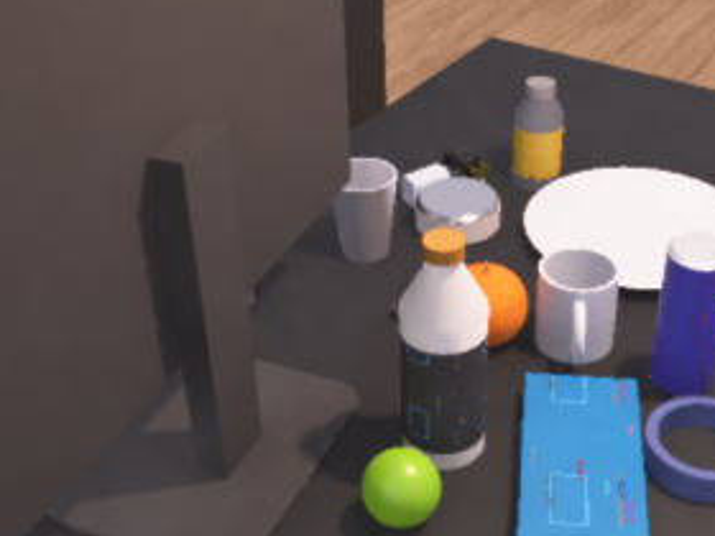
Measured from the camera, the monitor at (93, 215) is 27.1 in away.
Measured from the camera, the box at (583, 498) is 32.2 in away.
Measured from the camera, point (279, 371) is 38.3 in away.
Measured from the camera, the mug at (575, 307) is 36.8 in away.
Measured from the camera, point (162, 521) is 32.9 in away.
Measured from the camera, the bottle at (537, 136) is 46.7 in away.
